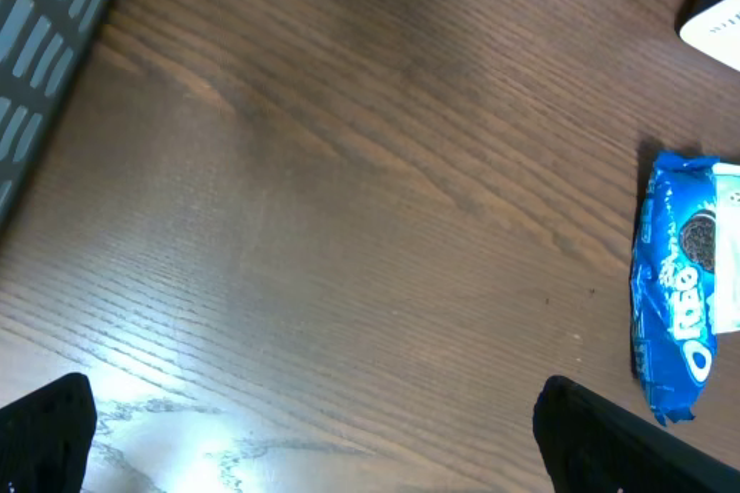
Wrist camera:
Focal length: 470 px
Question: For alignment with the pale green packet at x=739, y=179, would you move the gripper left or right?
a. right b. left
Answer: a

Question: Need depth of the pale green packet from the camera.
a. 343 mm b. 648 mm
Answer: a

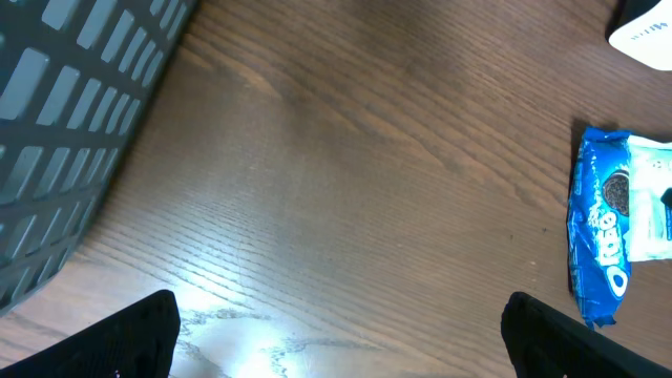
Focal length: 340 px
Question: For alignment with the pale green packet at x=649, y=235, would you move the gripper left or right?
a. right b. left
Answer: a

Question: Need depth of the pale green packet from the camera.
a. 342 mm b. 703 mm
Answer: a

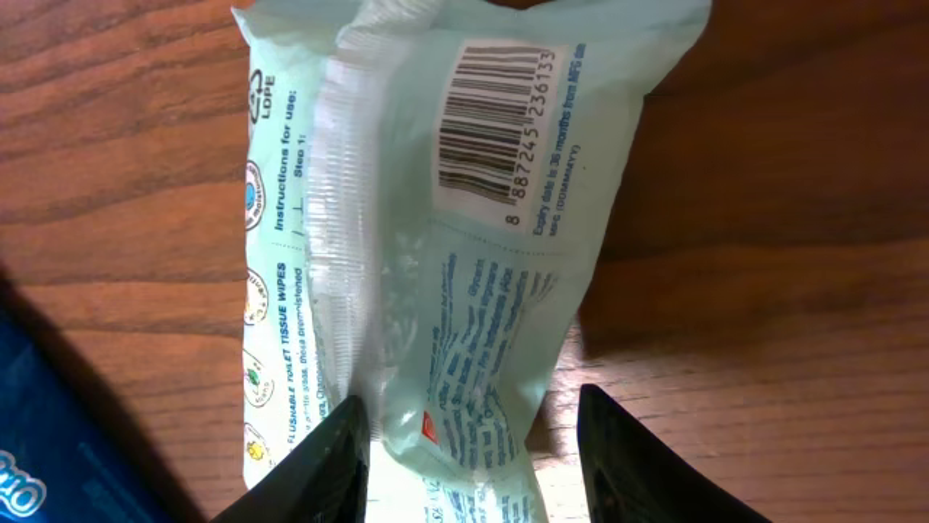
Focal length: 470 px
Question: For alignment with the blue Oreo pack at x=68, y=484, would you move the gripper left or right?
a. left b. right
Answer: a

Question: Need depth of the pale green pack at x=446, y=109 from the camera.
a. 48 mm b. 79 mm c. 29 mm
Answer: b

